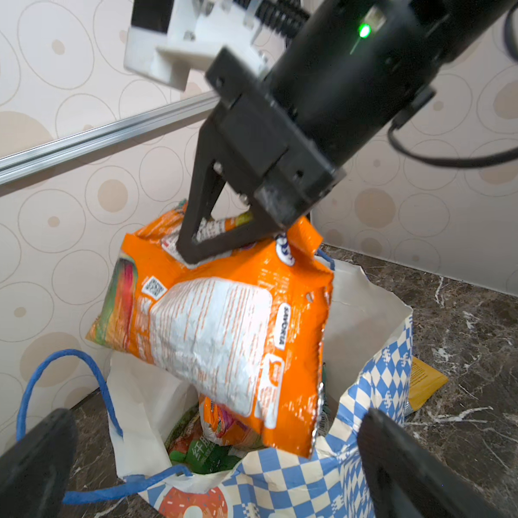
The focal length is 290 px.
### Up or down in my own frame, to aim at the bag at (277, 484)?
a) up
b) down
b

### What's the z-distance of the bag at (277, 484) from the camera?
a) 10.4 cm
b) 17.7 cm
b

### What distance is the orange packet at (225, 319) from the robot's fingertips?
a) 2.5 cm
b) 1.7 cm
c) 5.3 cm
d) 3.7 cm
c

### Does the bag at (277, 484) sit on the left-hand side of the gripper in this picture?
a) No
b) Yes
a

